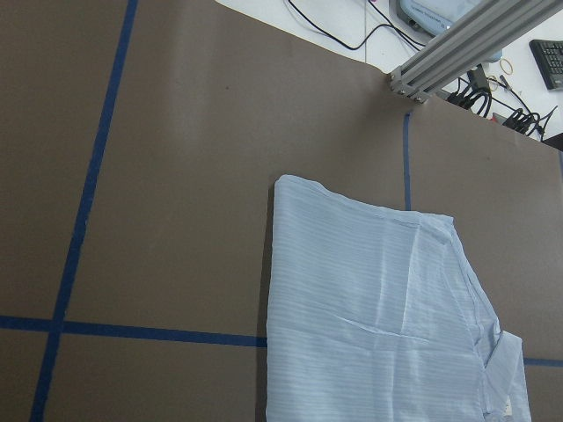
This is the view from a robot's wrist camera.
1. Please tell me whether the spot at (414, 161) or the spot at (63, 400) is farther from the camera.
the spot at (414, 161)
2. The spot at (351, 248) further away than the spot at (283, 359)? Return a boolean.
true
3. Depth to the spot at (441, 154), please.
about 634 millimetres
4. Estimate the distance from the camera to the spot at (369, 237).
about 524 millimetres
5. I'd like the distance from the camera to the spot at (204, 298).
about 407 millimetres
6. How far off is the spot at (441, 154) from the spot at (283, 359)?
about 404 millimetres
